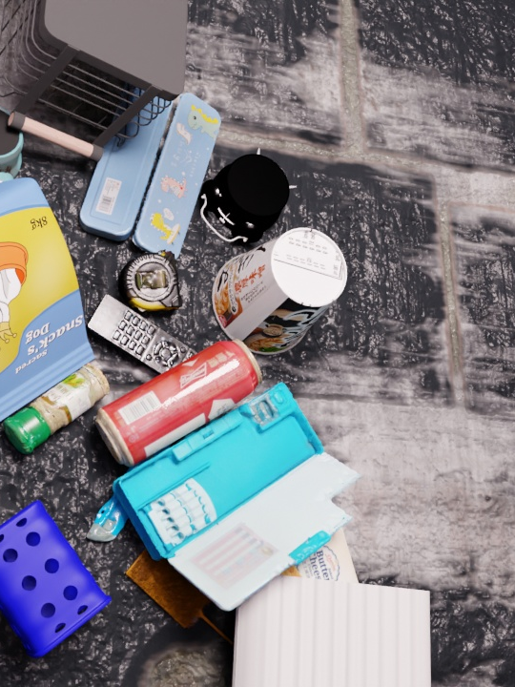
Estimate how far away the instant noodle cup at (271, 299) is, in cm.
95.0
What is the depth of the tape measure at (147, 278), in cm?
94.6
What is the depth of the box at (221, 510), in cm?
89.3
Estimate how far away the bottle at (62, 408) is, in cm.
88.2
